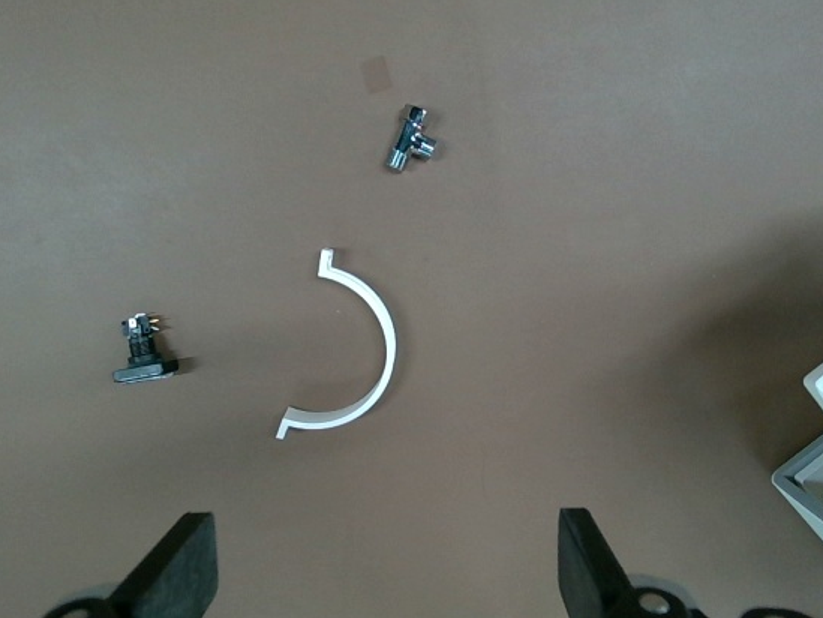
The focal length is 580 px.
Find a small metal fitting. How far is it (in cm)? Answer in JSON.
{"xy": [414, 143], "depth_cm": 53.4}
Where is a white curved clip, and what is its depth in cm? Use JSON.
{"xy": [297, 417], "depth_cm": 57.7}
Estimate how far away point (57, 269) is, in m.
0.563
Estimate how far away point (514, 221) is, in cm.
55.6
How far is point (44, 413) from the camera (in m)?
0.589
